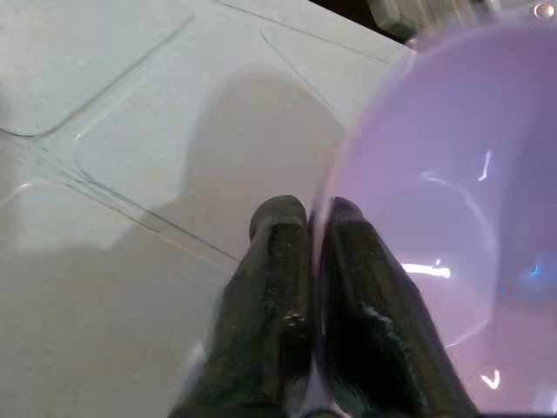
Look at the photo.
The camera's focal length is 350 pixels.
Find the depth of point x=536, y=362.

Point x=536, y=362 sits about 13.2 centimeters away.

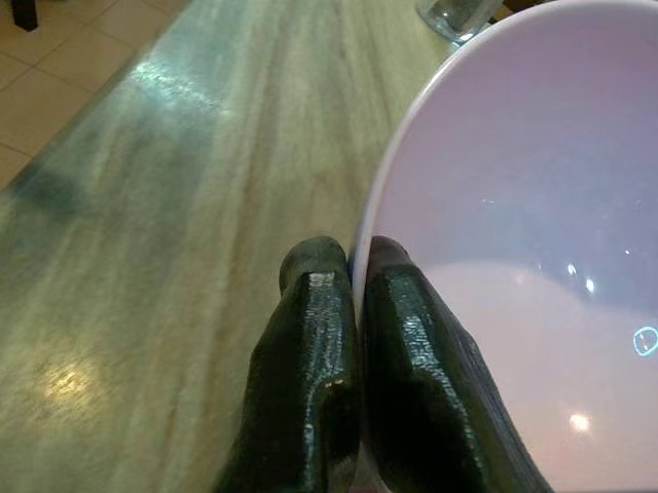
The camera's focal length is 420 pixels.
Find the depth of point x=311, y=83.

Point x=311, y=83 sits about 24.0 centimeters away.

